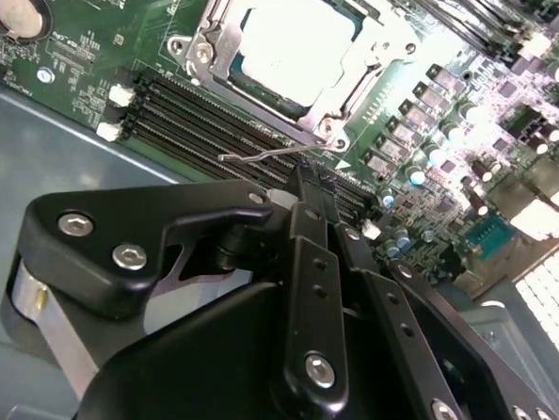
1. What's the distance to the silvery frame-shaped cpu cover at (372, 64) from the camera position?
That's 174 millimetres.
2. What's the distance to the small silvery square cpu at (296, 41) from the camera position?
That's 166 millimetres.
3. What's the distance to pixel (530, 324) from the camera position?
That's 183 millimetres.
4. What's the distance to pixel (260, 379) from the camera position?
That's 64 millimetres.
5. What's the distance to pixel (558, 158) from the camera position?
That's 193 millimetres.
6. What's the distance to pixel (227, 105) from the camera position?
That's 190 millimetres.
